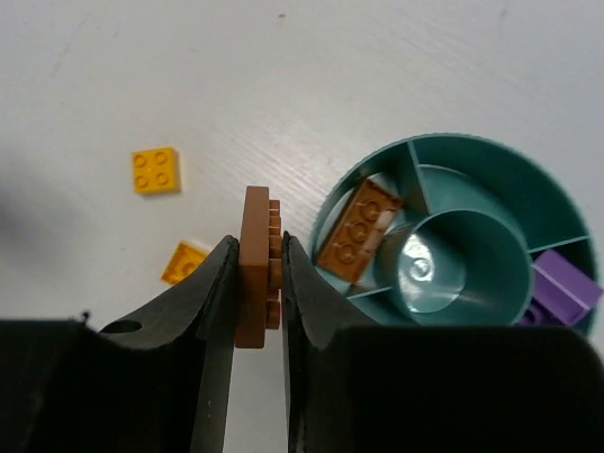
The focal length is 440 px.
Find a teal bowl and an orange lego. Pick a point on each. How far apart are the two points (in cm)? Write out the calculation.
Teal bowl: at (444, 173), depth ≈ 29.9 cm
Orange lego: at (350, 246), depth ≈ 28.4 cm
Difference in the image plane ≈ 8.2 cm
Depth difference = 29.9 - 28.4 = 1.5 cm
Straight-line distance = sqrt(difference in the image plane^2 + depth difference^2) = sqrt(8.2^2 + 1.5^2) = 8.3 cm
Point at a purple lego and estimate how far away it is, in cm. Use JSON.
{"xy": [565, 295], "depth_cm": 21.5}
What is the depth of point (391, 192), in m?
0.28
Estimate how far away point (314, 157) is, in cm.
33.9
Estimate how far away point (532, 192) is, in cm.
25.0
